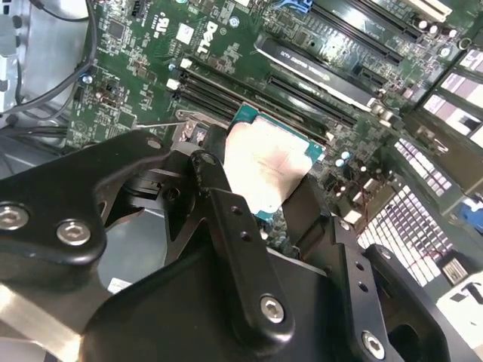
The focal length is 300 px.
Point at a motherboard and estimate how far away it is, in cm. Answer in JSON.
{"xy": [337, 77], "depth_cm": 19.5}
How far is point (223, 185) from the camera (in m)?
0.099
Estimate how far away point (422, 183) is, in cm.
22.9
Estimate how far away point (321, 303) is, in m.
0.080
